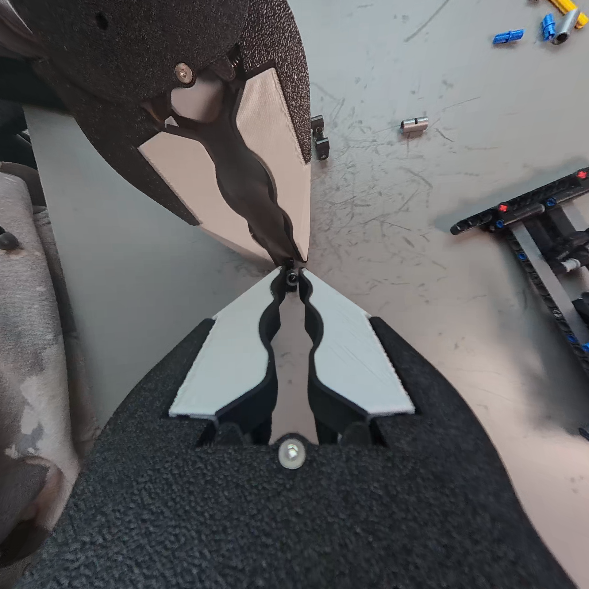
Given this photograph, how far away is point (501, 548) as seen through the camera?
0.040 m

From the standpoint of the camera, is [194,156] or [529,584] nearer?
[529,584]

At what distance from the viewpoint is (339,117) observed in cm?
17.8

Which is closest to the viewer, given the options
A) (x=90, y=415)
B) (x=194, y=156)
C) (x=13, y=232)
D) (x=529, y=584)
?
(x=529, y=584)

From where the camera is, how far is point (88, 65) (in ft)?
0.276

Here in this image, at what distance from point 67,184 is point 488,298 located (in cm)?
32.5

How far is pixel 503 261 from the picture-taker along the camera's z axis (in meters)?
0.168

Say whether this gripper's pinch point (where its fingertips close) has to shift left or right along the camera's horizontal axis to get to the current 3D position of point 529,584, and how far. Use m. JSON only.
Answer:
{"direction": "right", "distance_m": 0.035}

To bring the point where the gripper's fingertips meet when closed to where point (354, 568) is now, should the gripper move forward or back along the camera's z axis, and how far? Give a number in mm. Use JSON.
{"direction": "back", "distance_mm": 115}

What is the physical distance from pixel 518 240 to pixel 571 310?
51mm

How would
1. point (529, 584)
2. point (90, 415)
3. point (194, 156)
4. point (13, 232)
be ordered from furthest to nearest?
point (90, 415), point (13, 232), point (194, 156), point (529, 584)

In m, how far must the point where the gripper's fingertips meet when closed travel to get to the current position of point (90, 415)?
0.197

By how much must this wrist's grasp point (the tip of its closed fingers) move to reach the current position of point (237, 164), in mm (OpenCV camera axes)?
(-42, -82, 31)

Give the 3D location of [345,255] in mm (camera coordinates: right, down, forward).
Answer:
(36, -28, 177)

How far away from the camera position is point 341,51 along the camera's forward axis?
0.583 ft

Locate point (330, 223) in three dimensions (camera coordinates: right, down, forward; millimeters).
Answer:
(26, -51, 178)

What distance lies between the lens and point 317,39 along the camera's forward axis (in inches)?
7.06

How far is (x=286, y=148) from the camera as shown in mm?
121

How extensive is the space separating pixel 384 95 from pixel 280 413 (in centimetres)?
23.9

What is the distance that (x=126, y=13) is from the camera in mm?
80

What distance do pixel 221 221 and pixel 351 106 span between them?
13.2cm

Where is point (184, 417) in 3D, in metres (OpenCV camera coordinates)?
(-0.028, 0.031, 0.062)

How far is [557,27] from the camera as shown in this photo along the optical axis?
16.1 centimetres

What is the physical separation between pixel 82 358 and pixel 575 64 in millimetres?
408

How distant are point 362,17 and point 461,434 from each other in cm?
26.0

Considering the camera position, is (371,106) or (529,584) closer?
(529,584)
